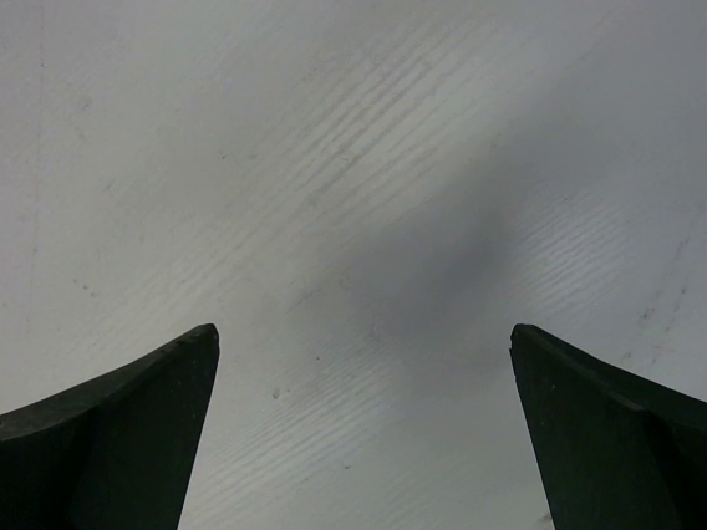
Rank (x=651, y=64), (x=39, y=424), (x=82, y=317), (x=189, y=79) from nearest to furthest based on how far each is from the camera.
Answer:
(x=39, y=424) < (x=651, y=64) < (x=189, y=79) < (x=82, y=317)

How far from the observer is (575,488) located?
0.103 meters

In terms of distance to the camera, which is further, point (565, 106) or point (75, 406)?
point (565, 106)

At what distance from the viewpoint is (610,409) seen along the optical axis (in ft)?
0.286

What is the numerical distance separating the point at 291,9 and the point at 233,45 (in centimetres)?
2.7

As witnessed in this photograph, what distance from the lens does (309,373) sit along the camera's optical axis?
0.708 feet

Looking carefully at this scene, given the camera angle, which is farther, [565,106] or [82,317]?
[82,317]

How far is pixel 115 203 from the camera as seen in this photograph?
0.215 metres

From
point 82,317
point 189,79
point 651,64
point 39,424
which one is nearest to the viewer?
point 39,424

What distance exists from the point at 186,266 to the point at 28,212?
0.078 m

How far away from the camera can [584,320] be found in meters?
0.193

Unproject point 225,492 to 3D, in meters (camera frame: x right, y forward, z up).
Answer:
(-0.061, 0.235, -0.108)

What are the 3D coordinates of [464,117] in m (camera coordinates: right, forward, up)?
(0.043, 0.186, 0.057)

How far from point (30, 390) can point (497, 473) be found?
224mm

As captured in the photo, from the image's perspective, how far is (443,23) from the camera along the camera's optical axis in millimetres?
181

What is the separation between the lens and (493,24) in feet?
0.585

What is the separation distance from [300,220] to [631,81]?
0.137m

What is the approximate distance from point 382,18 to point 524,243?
0.336ft

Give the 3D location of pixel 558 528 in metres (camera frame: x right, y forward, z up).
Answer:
(0.048, 0.114, -0.062)

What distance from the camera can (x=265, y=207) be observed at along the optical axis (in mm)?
205

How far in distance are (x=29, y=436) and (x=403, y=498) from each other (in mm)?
184

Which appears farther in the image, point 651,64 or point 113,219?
point 113,219

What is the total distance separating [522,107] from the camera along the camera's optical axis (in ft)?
0.597
